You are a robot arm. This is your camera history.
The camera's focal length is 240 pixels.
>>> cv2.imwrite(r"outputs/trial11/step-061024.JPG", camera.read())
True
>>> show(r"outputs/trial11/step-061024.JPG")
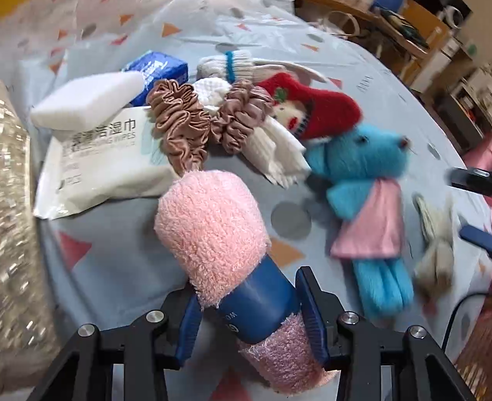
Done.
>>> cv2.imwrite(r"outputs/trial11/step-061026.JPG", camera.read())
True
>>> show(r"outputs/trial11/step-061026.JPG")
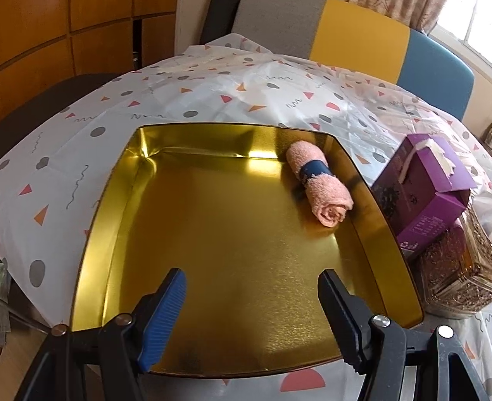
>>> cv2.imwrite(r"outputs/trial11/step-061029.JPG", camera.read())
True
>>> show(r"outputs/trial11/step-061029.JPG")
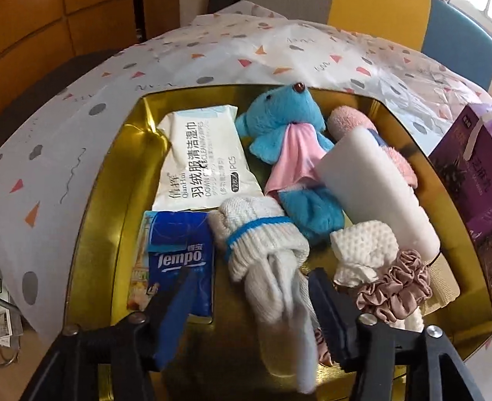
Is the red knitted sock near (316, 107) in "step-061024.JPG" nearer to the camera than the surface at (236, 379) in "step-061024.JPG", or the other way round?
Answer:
surface at (236, 379) in "step-061024.JPG"
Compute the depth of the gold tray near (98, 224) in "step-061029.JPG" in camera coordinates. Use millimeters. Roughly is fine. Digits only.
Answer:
142
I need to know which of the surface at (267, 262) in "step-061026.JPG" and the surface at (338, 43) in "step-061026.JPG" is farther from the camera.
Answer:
surface at (338, 43) in "step-061026.JPG"
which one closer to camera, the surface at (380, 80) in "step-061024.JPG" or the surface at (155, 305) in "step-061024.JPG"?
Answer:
surface at (155, 305) in "step-061024.JPG"
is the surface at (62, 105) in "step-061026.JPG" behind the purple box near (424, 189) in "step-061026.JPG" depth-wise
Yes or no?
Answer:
yes
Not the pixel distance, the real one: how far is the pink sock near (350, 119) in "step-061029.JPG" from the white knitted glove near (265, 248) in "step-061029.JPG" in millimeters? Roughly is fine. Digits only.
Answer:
178
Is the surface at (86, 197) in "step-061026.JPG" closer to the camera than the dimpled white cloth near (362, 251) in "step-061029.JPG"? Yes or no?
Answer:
no
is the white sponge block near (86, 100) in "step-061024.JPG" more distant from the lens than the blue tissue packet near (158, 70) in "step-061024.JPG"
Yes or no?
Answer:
no
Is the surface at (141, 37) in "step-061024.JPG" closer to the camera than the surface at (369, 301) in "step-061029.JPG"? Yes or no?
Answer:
no
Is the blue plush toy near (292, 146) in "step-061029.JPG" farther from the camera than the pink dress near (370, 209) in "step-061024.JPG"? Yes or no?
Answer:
yes
